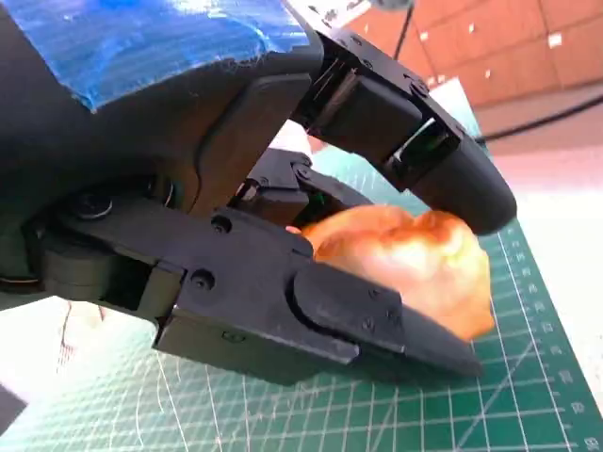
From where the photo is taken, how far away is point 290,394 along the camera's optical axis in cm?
16.3

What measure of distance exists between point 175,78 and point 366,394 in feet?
0.42

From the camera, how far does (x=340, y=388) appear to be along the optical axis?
0.491 ft

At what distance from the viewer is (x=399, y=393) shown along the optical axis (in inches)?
5.24

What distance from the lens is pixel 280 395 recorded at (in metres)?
0.17

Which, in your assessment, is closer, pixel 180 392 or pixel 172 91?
pixel 172 91

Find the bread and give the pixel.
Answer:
[415,259]

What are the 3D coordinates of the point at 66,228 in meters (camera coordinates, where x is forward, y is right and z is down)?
(0.062, -0.040, 0.000)

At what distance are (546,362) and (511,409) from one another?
1.9 centimetres

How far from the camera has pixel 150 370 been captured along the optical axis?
0.856 feet

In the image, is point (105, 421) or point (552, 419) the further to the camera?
point (105, 421)

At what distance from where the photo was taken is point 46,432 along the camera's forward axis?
0.898 feet

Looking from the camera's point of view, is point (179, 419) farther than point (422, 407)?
Yes

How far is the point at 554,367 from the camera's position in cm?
11.1

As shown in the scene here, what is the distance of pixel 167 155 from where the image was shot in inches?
2.72

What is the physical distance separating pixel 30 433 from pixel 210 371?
19.5 cm

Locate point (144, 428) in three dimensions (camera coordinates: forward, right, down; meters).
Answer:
(0.206, -0.088, 0.113)
